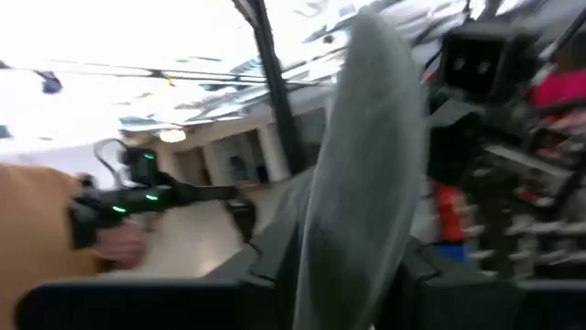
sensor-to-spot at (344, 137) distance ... 75 mm
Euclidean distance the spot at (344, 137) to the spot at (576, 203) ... 206 mm
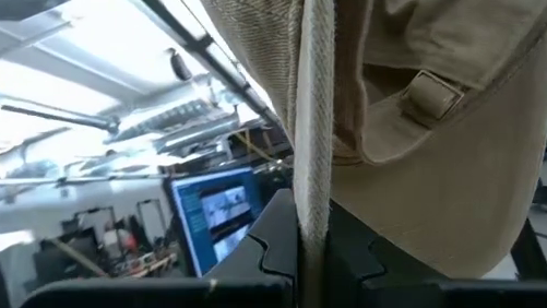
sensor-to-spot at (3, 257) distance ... 4285 mm
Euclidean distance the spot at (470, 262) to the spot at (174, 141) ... 5126 mm
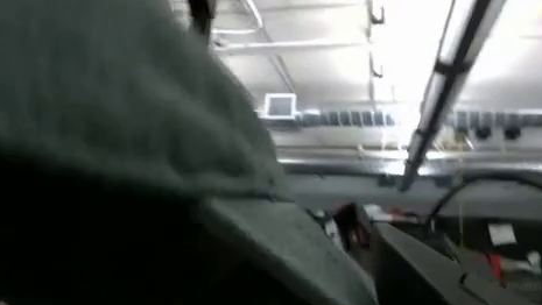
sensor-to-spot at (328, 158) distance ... 5215 mm
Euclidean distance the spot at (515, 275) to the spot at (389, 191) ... 1897 mm
